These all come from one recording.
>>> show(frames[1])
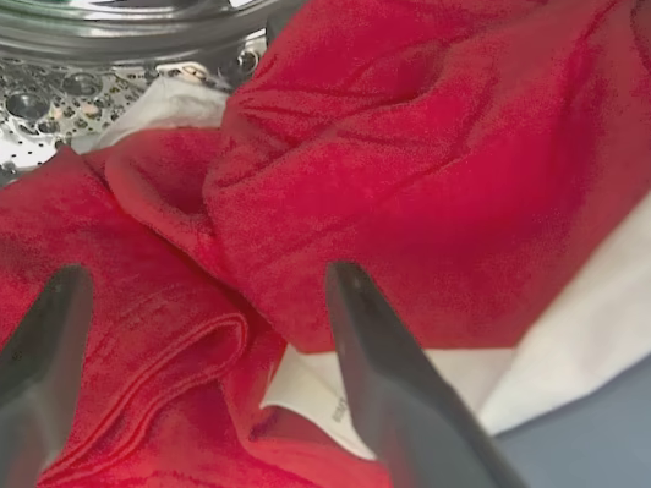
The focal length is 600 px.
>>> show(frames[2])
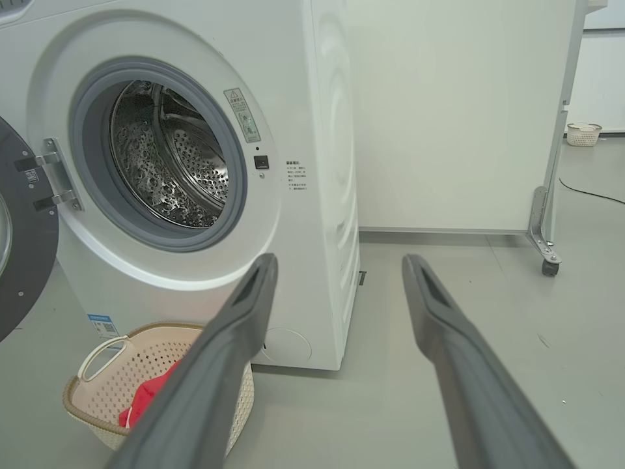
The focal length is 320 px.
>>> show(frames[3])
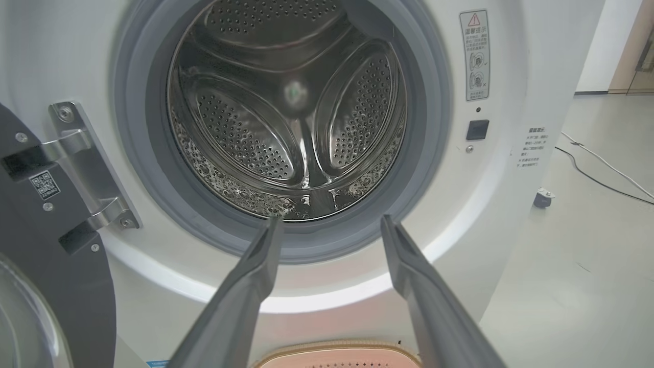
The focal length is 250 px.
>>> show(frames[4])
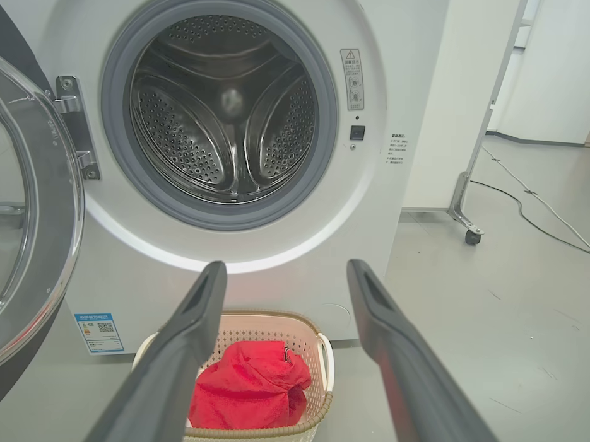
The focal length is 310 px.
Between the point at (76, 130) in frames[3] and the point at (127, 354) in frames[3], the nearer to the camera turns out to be the point at (76, 130) in frames[3].
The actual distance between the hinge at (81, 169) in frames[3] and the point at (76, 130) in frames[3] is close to 36 mm.
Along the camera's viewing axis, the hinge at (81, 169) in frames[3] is 222 mm out.
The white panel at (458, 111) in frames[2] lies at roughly 968 mm from the camera.
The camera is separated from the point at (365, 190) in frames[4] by 488 mm.
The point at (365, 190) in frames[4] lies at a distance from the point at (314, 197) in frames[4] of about 80 mm.
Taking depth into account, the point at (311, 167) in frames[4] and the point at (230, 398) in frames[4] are 385 mm apart.
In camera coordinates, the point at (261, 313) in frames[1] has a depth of 127 mm.
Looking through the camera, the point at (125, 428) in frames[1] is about 117 mm away.
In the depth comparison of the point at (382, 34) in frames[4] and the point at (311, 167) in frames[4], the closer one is the point at (382, 34) in frames[4].
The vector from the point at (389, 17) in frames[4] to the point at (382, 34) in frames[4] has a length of 20 mm.
